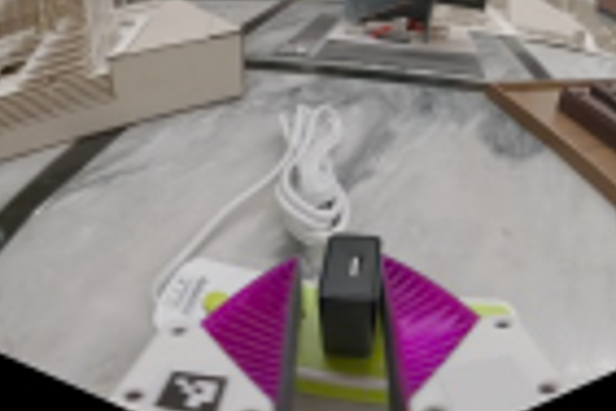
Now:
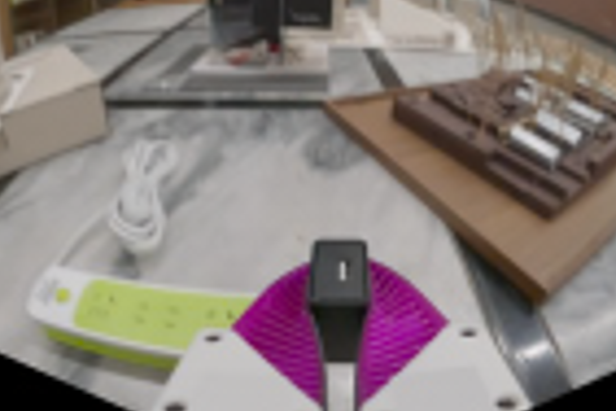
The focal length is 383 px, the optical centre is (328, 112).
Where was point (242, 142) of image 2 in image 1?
[409, 118]
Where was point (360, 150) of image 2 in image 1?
[536, 140]
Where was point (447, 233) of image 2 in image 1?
out of view
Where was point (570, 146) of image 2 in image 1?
out of view
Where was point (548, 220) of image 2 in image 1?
out of view
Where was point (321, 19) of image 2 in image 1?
out of view
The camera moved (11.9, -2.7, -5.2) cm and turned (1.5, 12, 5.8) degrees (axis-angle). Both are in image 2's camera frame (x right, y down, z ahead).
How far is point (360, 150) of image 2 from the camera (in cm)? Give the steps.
In image 1: (536, 140)
Lens distortion: too large to triangulate
Depth ≈ 50.0 cm
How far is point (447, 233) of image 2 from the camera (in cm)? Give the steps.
In image 1: out of view, so can't triangulate
Depth ≈ 35.5 cm
